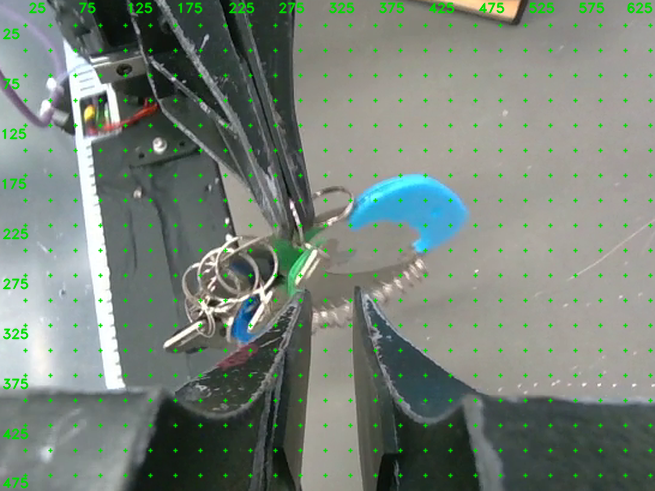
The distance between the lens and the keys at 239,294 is 182mm.
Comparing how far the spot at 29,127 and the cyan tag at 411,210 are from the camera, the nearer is the cyan tag at 411,210.
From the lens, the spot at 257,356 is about 94mm away.
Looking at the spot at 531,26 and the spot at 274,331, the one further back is the spot at 531,26.
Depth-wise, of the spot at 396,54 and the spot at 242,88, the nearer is the spot at 242,88.
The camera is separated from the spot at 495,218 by 419mm.
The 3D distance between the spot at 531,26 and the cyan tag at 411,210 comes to 419mm.
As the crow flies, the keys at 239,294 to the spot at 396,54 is 394mm.
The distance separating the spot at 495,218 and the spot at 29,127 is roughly 471mm.
